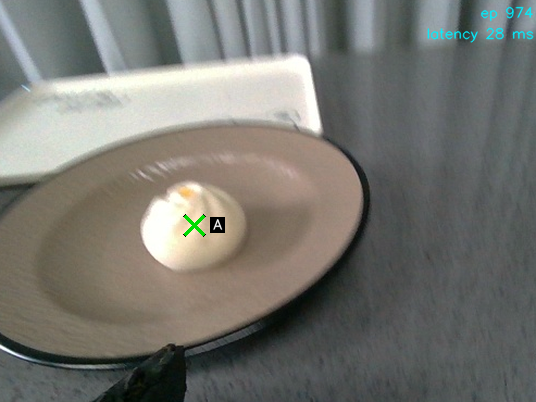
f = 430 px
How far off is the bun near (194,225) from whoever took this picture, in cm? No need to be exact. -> 23
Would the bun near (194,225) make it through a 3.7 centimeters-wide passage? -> no
